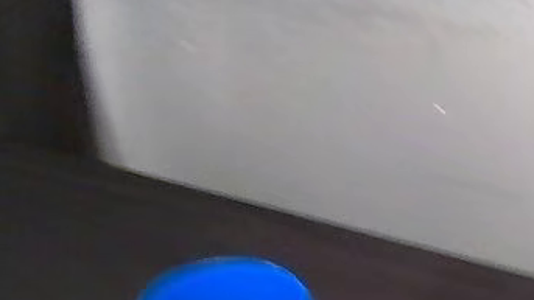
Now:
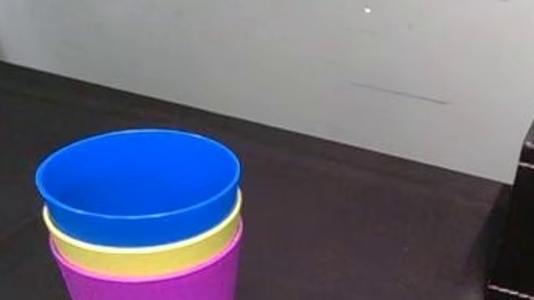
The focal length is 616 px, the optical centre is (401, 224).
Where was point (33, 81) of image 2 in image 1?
[142, 187]
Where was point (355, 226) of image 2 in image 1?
out of view
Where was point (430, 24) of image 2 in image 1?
[499, 121]
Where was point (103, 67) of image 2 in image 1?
[202, 162]
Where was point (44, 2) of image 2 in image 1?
[155, 107]
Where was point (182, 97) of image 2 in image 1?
[271, 188]
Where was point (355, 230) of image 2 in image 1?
out of view
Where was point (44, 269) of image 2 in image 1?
out of view
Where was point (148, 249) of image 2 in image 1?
out of view
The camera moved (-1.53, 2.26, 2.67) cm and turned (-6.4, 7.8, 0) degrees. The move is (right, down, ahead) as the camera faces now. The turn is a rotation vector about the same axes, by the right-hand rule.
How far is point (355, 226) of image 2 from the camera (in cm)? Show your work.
In image 1: out of view, so can't triangulate
Depth ≈ 38.3 cm
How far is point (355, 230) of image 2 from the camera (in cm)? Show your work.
In image 1: out of view, so can't triangulate
Depth ≈ 37.9 cm
